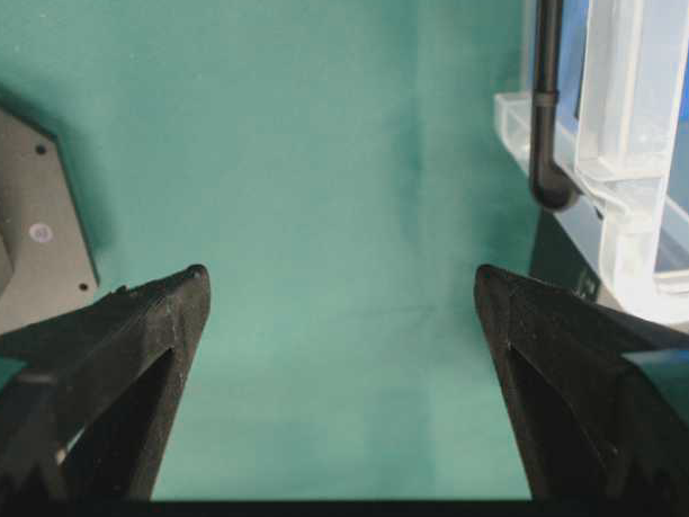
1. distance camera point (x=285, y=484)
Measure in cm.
Maybe 50.9 centimeters.
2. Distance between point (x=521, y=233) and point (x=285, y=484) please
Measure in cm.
About 24.4 centimeters apart.
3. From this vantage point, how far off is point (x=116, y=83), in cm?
35.4 centimeters from the camera.
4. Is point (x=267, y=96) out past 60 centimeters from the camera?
no
